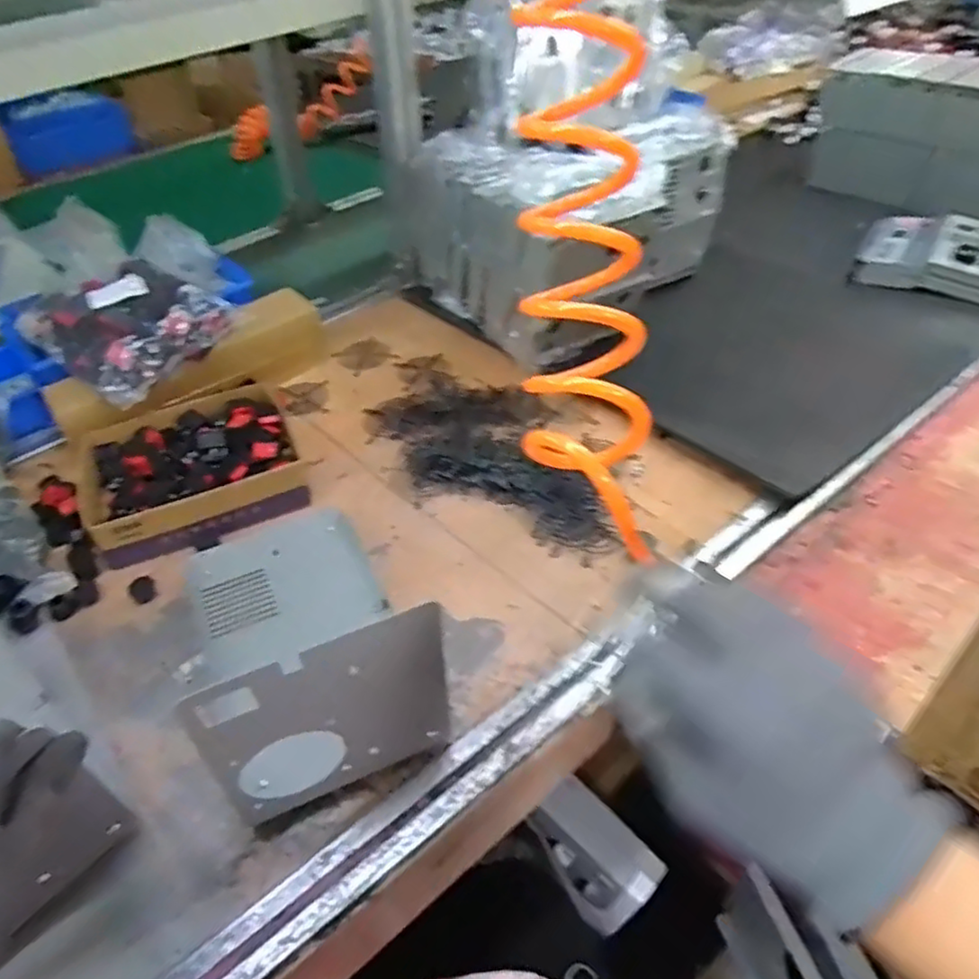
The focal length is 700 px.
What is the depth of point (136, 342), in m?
0.792
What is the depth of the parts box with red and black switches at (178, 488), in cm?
74.6
